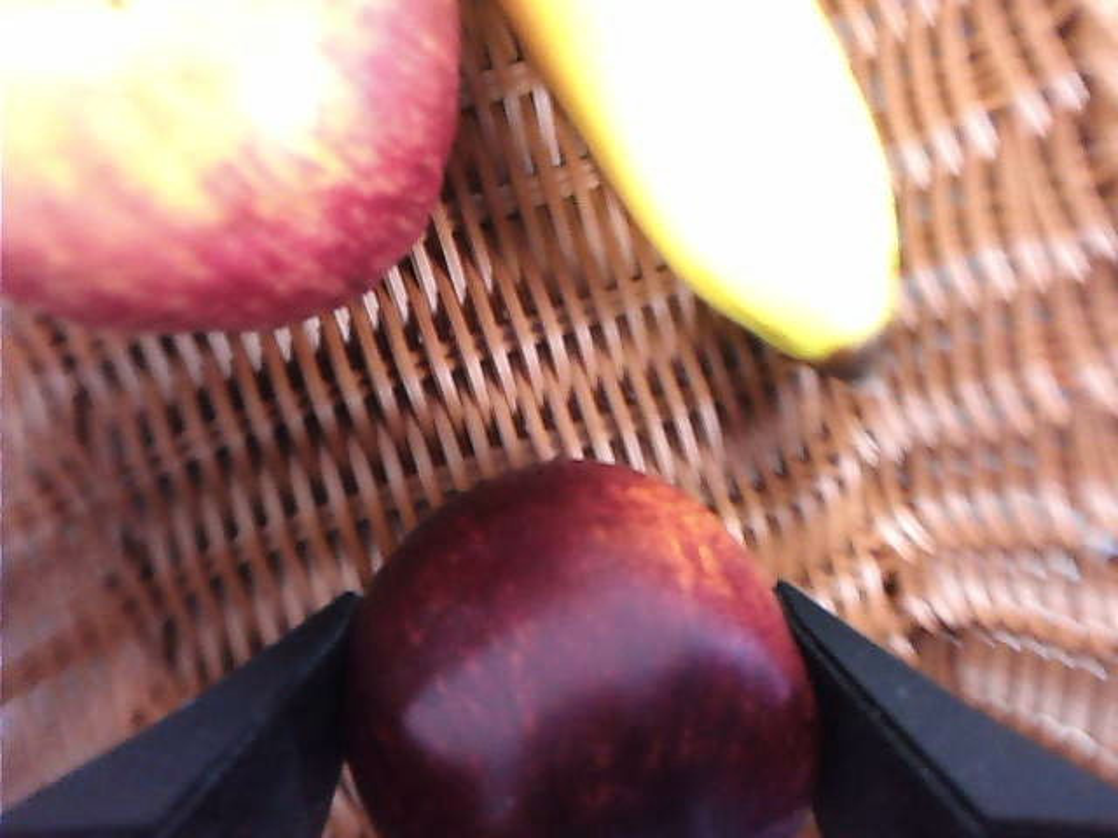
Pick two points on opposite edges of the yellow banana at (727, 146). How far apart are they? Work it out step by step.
Physical size ≈ 3.5 cm
Opposite edges: (627, 207), (851, 71)
Apparent size = sqrt((851 - 627)^2 + (207 - 71)^2) = 262 px
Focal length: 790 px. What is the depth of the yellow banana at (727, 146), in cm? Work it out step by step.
Distance from the camera = focal length * physical size / apparent size = 790 * 3.5 / 262 = 10.6 cm
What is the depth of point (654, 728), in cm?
8.4
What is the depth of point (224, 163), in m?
0.077
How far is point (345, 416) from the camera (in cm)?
14.3
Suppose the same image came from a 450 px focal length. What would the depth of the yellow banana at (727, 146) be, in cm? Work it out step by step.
Distance from the camera = focal length * physical size / apparent size = 450 * 3.5 / 262 = 6.0 cm
